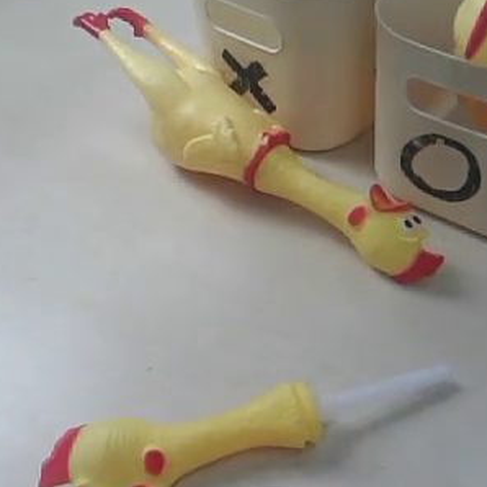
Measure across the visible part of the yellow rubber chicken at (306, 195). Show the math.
True span ≈ 29.0 cm
Endpoints: (122, 65), (423, 277)
Span in pixels = √((423 − 122)² + (277 − 65)²) = 368 px
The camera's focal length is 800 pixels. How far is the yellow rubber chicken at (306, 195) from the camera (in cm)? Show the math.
Depth = focal length × true span ÷ span in pixels = 800 × 29.0 ÷ 368 = 63.0 cm
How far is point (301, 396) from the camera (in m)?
0.485
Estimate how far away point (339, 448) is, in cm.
49.7
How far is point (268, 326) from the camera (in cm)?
56.4
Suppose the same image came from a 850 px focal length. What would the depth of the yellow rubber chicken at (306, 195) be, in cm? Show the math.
Depth = focal length × true span ÷ span in pixels = 850 × 29.0 ÷ 368 = 67.0 cm
